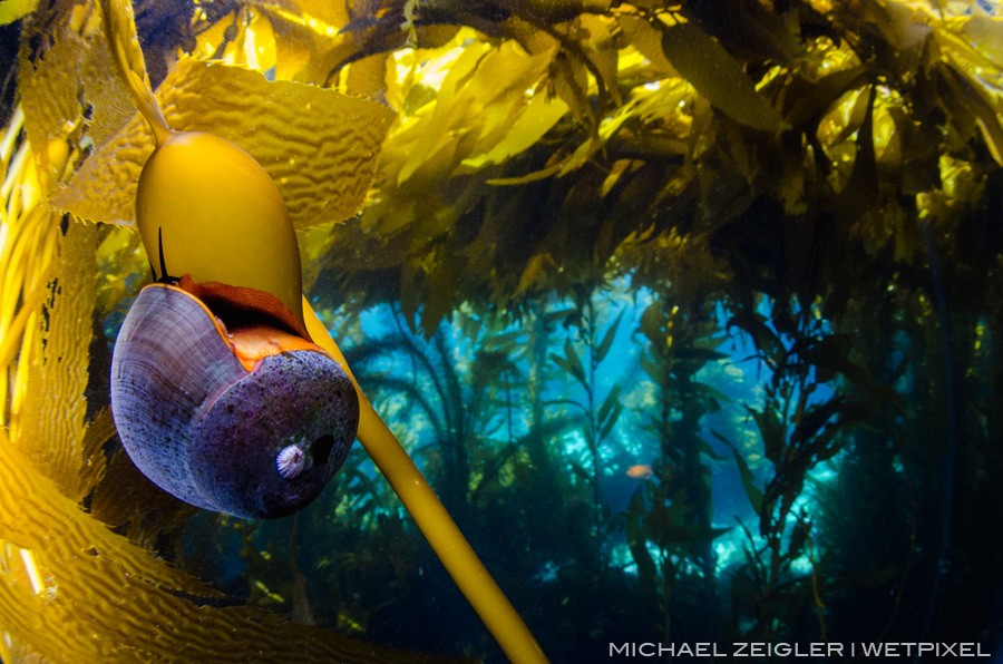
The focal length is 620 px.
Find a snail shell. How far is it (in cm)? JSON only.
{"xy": [227, 409], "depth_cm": 11.3}
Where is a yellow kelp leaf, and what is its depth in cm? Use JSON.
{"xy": [255, 123], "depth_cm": 18.1}
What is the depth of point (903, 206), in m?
0.218
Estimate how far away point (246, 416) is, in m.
0.112
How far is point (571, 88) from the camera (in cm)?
20.0
